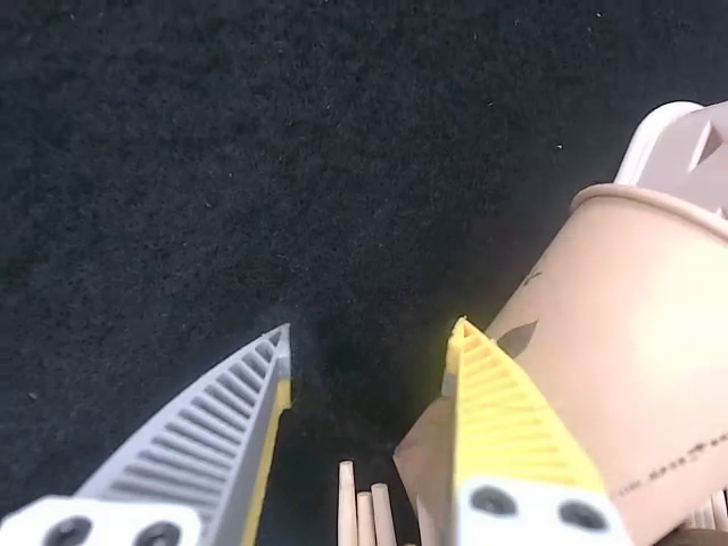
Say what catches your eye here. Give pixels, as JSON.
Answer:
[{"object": "cup", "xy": [614, 375]}]

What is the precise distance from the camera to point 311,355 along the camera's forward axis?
14.8 cm

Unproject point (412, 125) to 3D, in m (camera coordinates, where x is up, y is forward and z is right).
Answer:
(0.045, 0.165, 0.020)

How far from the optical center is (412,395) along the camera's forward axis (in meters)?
0.154

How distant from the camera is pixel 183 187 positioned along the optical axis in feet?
0.475

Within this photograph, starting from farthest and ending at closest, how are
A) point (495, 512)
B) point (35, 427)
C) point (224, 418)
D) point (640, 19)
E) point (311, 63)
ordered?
point (640, 19) → point (311, 63) → point (35, 427) → point (224, 418) → point (495, 512)

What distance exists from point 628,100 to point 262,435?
0.577ft

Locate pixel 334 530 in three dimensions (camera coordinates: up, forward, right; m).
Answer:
(-0.074, 0.144, -0.004)

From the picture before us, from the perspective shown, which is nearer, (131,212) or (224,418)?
(224,418)

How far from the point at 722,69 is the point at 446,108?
12.6cm

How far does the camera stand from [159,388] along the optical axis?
0.137 metres

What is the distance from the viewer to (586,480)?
0.082 meters

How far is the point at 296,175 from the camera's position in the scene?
0.153m

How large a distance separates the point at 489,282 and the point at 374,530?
0.080 metres

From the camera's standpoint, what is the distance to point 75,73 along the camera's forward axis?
0.141 meters

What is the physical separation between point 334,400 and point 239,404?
0.052 meters

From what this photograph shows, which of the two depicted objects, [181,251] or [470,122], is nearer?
[181,251]

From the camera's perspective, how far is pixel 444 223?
0.164m
